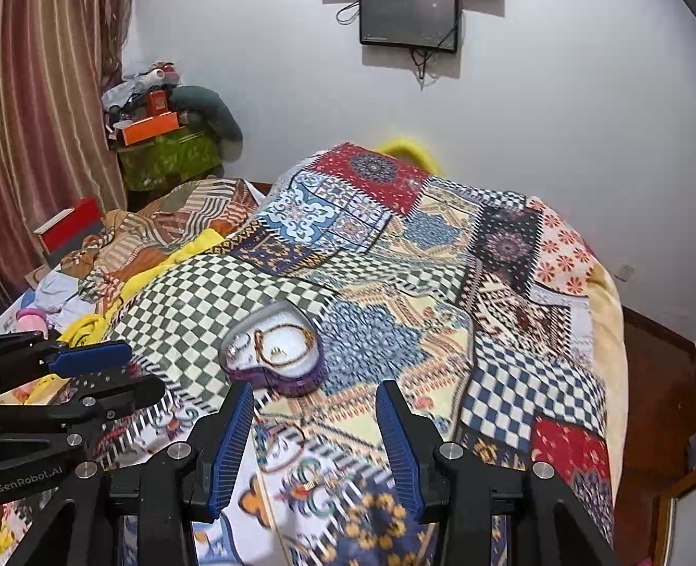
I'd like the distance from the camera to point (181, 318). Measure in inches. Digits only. 13.1
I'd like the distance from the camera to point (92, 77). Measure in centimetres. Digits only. 108.5
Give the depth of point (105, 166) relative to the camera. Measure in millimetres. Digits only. 1331
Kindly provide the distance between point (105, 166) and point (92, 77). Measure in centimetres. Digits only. 57.6
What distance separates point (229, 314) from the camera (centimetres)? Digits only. 35.4
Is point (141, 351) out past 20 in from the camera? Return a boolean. False
